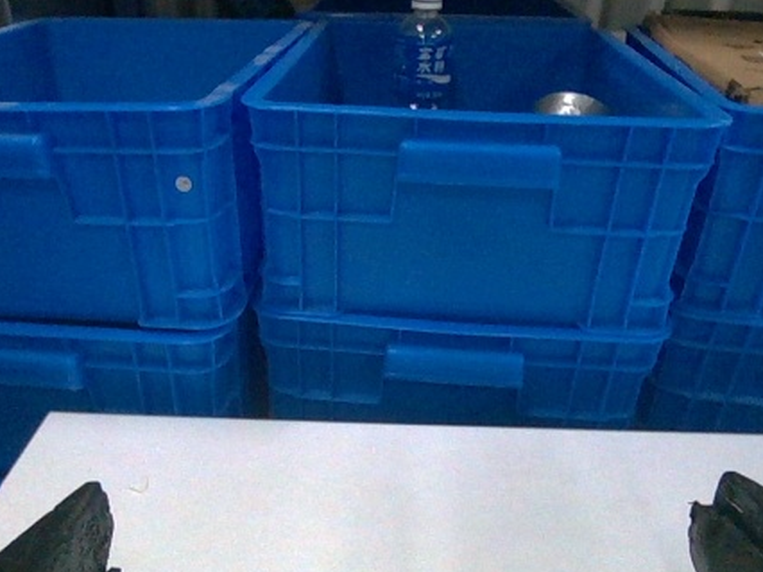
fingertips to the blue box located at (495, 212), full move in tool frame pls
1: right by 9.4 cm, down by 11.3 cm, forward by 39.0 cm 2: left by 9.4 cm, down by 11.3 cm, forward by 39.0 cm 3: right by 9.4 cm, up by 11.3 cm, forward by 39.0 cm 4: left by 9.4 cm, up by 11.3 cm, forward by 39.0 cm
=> 1
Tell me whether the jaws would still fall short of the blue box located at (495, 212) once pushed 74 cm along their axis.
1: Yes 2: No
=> 2
